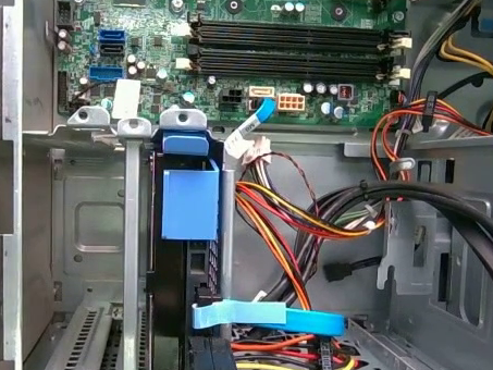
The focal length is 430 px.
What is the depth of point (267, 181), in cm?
29.5
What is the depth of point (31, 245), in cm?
24.6
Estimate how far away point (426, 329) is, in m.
0.28
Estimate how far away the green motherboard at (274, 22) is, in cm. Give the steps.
Physical size ≈ 23.9 cm
Endpoints: (56, 17), (401, 26)
Size in the image = sqrt((401 - 56)^2 + (26 - 17)^2) = 345 px
Depth = focal length * physical size / size in the image = 430 * 23.9 / 345 = 29.8 cm
